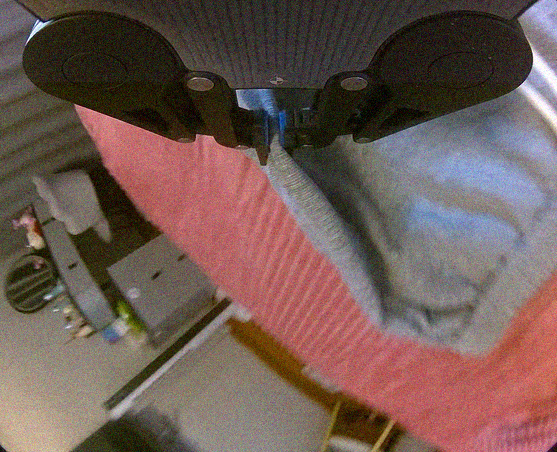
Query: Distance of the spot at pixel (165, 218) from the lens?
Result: 41.6 cm
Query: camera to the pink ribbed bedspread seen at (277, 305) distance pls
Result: 32.3 cm
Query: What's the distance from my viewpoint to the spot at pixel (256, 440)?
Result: 114.7 cm
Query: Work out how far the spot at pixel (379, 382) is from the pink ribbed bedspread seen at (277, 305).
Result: 17.5 cm
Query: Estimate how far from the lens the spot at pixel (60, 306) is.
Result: 107.1 cm
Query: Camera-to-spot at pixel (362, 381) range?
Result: 29.2 cm
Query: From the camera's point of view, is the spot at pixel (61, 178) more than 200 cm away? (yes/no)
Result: No
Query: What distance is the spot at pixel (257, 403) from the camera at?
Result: 130.3 cm
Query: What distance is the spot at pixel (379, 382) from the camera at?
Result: 27.2 cm
